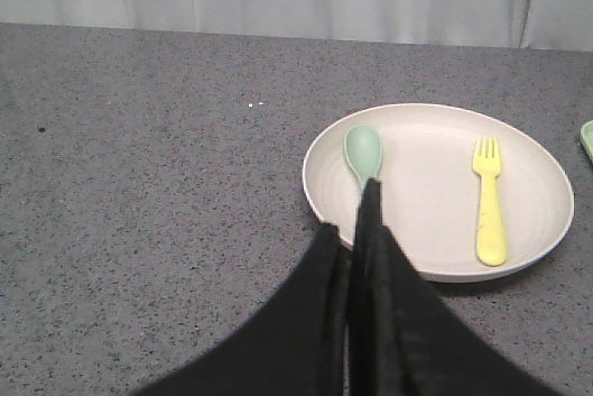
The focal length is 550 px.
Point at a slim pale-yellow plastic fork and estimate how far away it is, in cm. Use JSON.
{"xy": [491, 248], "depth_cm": 42.6}
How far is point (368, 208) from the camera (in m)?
0.127
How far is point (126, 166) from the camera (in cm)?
50.7
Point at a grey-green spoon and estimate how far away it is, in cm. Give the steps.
Location: (362, 147)
Endpoints: (347, 162), (383, 150)
Size in pixels = sqrt((383 - 347)**2 + (162 - 150)**2) = 38 px
True size ~ 3.6 cm
Distance from the camera = focal length * true size / size in pixels = 550 * 3.6 / 38 = 52.1 cm
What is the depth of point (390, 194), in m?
0.486
